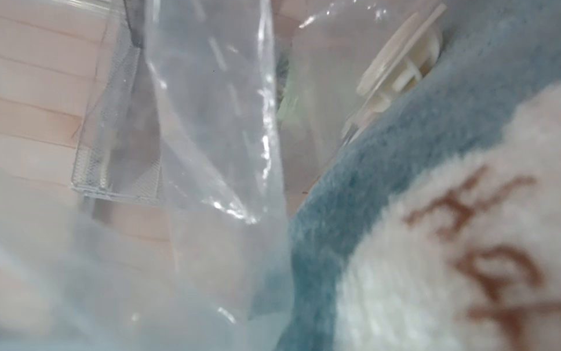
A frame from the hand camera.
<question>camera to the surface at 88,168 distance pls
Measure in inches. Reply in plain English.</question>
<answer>The estimated depth of the surface at 88,168 from the camera is 27.1 in.</answer>
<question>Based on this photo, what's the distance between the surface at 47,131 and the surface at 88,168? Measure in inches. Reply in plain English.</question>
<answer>The direct distance between the surface at 47,131 and the surface at 88,168 works out to 5.5 in.</answer>
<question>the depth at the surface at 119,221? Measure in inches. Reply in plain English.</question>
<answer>The distance from the camera to the surface at 119,221 is 29.4 in.</answer>
